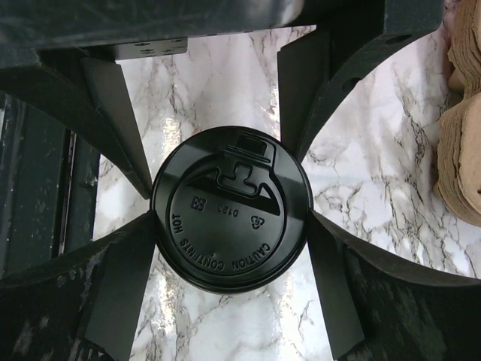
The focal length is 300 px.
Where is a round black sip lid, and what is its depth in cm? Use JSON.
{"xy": [231, 202], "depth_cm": 14.7}
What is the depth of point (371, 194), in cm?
27.3
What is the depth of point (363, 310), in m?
0.081
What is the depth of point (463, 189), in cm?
20.5
